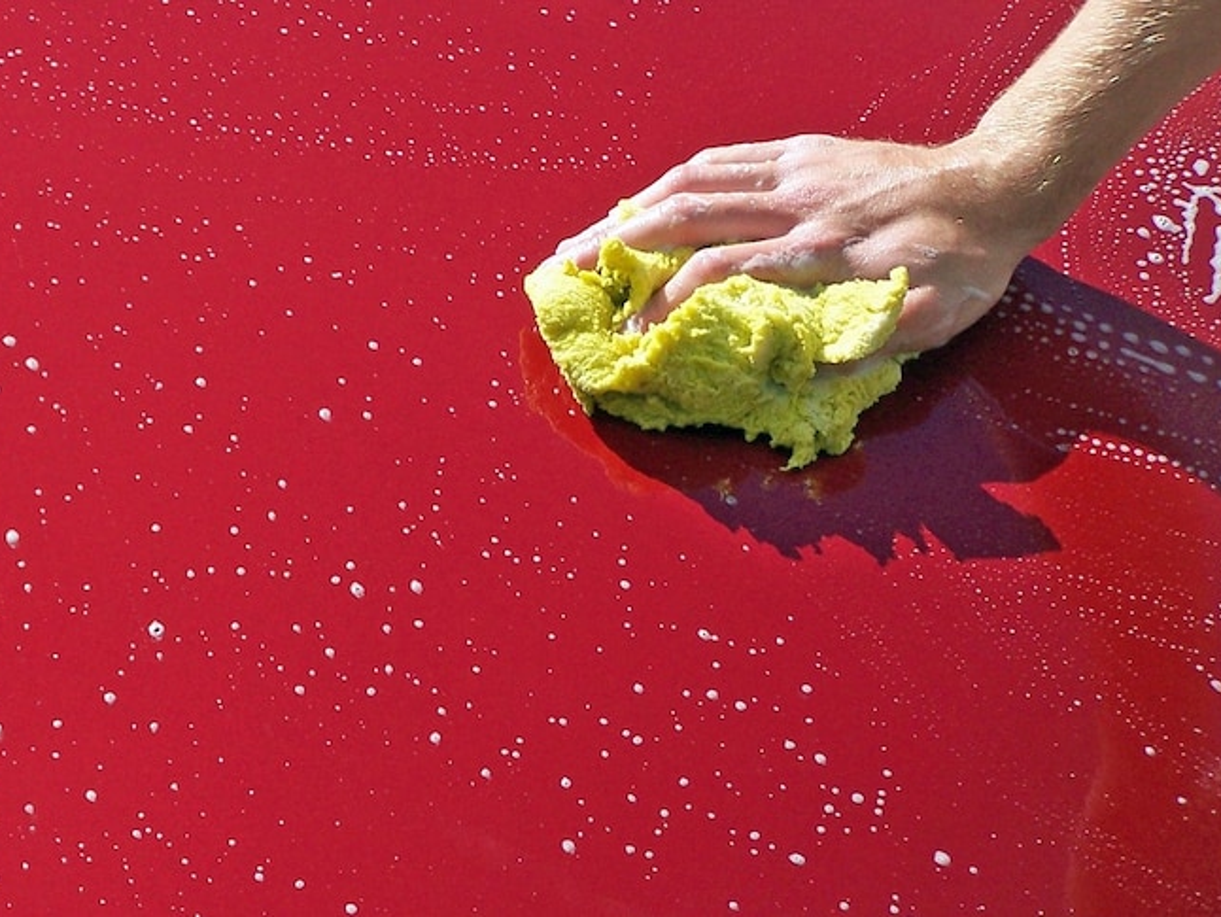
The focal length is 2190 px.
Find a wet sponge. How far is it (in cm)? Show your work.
Location: (722, 348)
Opposite edges: (537, 318), (896, 375)
Span in the image = √((896 − 537)² + (375 − 318)²) = 363 px
Physical span ≈ 13.5 cm
Depth = focal length × physical span / span in the image = 2190 × 13.5 / 363 = 81.4 cm
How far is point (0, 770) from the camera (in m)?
0.718
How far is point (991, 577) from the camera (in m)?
0.806
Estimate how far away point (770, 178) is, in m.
0.837
